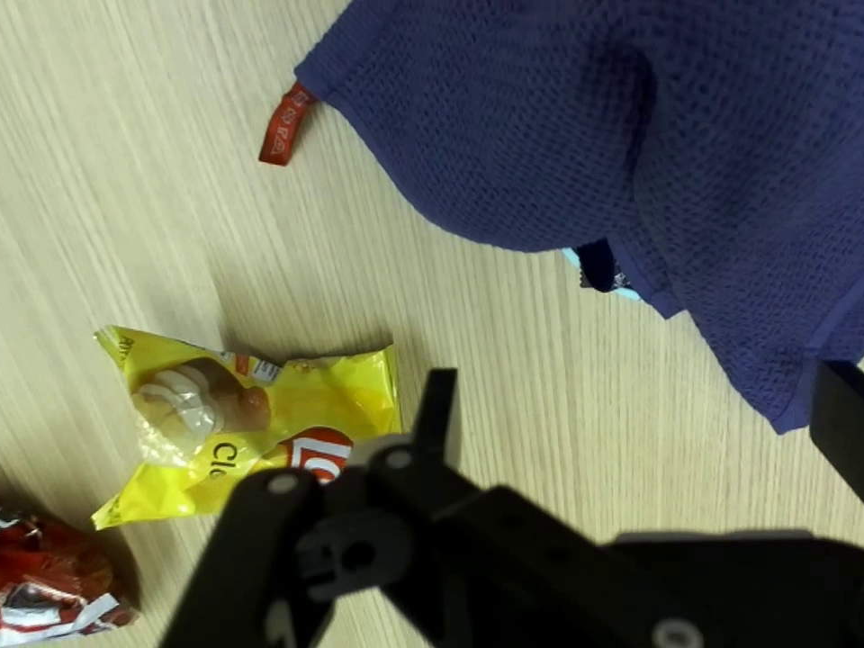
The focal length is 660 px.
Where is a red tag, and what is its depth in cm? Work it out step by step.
Position in the image: (286, 124)
Opposite edges: (269, 163), (304, 87)
Size in the image = sqrt((304 - 269)^2 + (163 - 87)^2) = 84 px
Actual size ≈ 3.8 cm
Depth = focal length * actual size / size in the image = 660 * 3.8 / 84 = 29.9 cm
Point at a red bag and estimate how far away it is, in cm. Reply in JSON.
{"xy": [22, 571], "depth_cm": 39.2}
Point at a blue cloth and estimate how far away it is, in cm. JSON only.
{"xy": [787, 197], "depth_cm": 19.6}
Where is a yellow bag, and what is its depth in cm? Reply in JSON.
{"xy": [238, 423], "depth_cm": 30.5}
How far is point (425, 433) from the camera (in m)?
0.13
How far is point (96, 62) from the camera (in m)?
0.29
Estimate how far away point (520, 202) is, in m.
0.23
